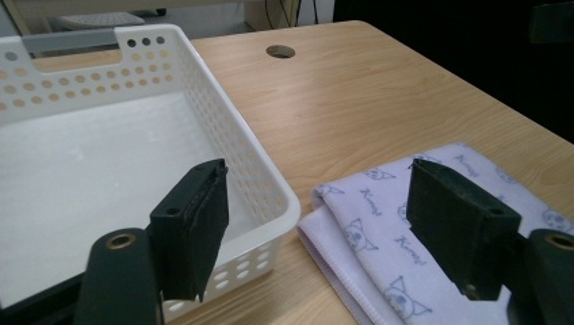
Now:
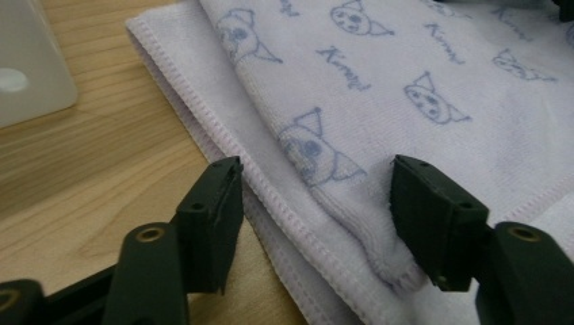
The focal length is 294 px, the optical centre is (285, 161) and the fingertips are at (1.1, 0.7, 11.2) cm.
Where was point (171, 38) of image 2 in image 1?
[319, 231]
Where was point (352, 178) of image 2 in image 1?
[423, 314]
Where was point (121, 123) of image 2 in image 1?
[295, 277]
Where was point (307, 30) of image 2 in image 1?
[387, 224]
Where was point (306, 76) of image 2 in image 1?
[391, 254]
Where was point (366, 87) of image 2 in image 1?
[424, 263]
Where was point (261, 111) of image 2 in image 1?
[373, 279]
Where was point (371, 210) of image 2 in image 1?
out of view
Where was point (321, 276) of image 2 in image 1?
out of view
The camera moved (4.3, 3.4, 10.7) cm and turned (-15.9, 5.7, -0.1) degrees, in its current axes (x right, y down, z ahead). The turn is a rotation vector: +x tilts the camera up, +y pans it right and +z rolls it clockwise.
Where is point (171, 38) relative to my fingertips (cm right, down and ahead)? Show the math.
Match in image 1: (319, 231)
Lens distortion: small
Corrected for the turn = (319, 231) rotated by (15.9, -5.7, 0.1) degrees = (289, 148)
Parallax in x = 289 - 171 = 118 px
Pixels from centre = 289 - 285 = 4 px
Depth = (focal length * move right - pixels from centre * move ahead) / parallax = (294 * 4.3 - 4 * 10.7) / 118 = (1264.2 - 42.8) / 118 = 1221.4 / 118 = 10.4 cm
Right of the camera = (x - centre x) * depth / focal length = (171 - 285) * 10.4 / 294 = -4.0 cm
Down from the camera = (y - centre y) * depth / focal length = (38 - 161) * 10.4 / 294 = -4.4 cm
From the fingertips = (right, down, depth) - fingertips = (-4.0, -4.4, 10.4) - (1.1, 0.7, 11.2) = (-5.1, -5.1, -0.8) cm
If I closed now, would that point be between the fingertips? no
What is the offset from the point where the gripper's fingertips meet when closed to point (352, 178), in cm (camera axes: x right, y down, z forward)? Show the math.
Match in image 1: (423, 314)
Lens distortion: small
Corrected for the turn = (423, 314) rotated by (15.9, -5.7, 0.1) degrees = (378, 218)
Parallax in y = 218 - 178 = 40 px
Pixels from centre = 218 - 161 = 57 px
Depth = (focal length * move down - pixels from centre * move ahead) / parallax = (294 * 3.4 - 57 * 10.7) / 40 = (999.6 - 609.9) / 40 = 389.7 / 40 = 9.7 cm
Right of the camera = (x - centre x) * depth / focal length = (352 - 285) * 9.7 / 294 = 2.2 cm
Down from the camera = (y - centre y) * depth / focal length = (178 - 161) * 9.7 / 294 = 0.6 cm
From the fingertips = (right, down, depth) - fingertips = (2.2, 0.6, 9.7) - (1.1, 0.7, 11.2) = (1.1, -0.1, -1.5) cm
If I closed now, would that point be between the fingertips? yes
